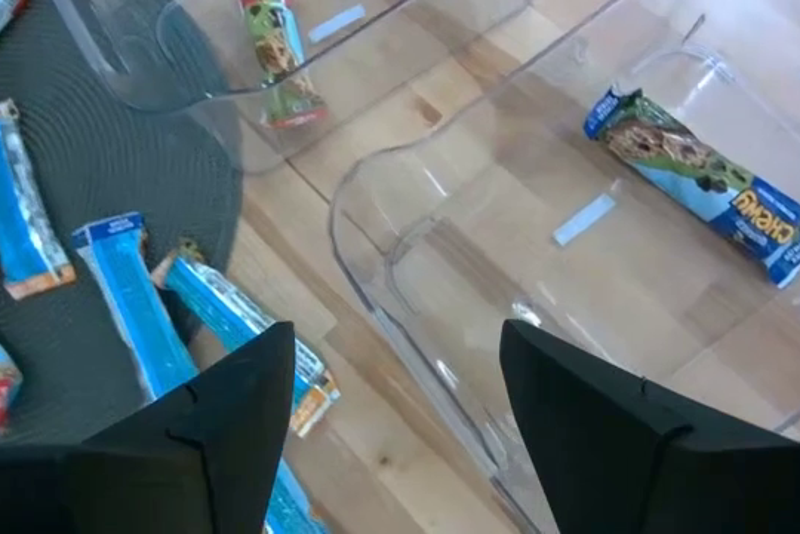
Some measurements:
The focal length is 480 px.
**Question:** Along the tool's pointing axis, how far past the tip is the dark bar at <710, 187> (m)?
**Answer:** 0.15

**Question:** how far left right up down to get on the dark bar at <710, 187>
Use m. Positive means right and up.
**Answer:** [0.17, 0.01]

